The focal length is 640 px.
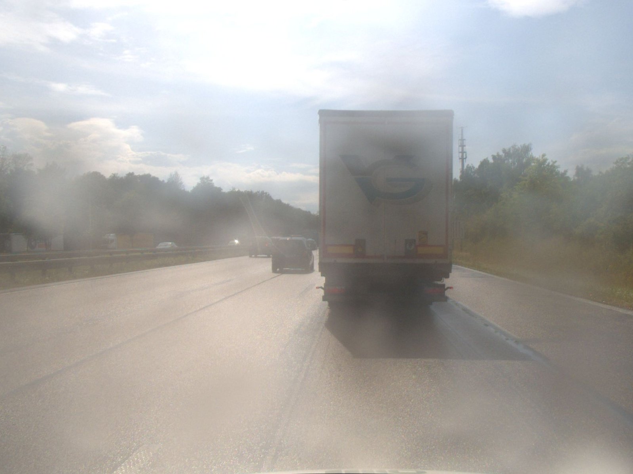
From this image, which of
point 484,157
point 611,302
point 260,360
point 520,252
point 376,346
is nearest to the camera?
point 260,360

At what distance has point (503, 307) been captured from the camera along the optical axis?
14.1 metres

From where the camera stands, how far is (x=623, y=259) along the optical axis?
101 ft

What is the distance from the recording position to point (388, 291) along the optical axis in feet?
40.3

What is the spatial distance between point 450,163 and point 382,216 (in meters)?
1.59

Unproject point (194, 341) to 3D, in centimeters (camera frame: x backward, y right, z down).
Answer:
(-945, -178, 146)

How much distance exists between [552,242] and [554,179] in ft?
52.0

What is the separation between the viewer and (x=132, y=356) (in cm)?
813

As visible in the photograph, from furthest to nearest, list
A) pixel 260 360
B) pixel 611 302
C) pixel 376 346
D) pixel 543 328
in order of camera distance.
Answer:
pixel 611 302, pixel 543 328, pixel 376 346, pixel 260 360

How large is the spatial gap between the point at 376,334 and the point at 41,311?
23.1 ft

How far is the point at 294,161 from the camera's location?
39.3ft

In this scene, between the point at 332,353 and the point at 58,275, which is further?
the point at 58,275

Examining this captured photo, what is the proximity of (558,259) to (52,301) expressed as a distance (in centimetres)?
3212

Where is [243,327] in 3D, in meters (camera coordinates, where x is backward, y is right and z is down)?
(-10.75, -1.21, 1.44)

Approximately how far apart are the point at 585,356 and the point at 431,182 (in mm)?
4453

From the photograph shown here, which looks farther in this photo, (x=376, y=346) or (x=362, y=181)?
(x=362, y=181)

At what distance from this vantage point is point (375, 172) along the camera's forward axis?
39.4 ft

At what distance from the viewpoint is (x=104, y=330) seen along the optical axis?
10388mm

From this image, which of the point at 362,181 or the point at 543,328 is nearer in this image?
the point at 543,328

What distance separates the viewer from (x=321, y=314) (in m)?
12.0

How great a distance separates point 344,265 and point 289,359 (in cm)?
432

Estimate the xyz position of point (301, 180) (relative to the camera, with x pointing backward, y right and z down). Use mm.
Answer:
(-11860, -282, -996)

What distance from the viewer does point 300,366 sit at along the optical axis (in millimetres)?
7553
